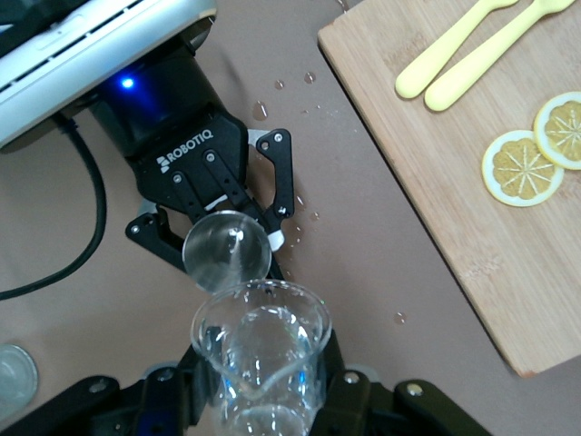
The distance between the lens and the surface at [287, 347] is 5.3 in.
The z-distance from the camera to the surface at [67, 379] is 14.1 in.
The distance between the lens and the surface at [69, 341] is 14.0 in.
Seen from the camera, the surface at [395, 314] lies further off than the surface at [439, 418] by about 8.3 in.
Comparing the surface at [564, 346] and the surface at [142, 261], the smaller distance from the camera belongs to the surface at [564, 346].
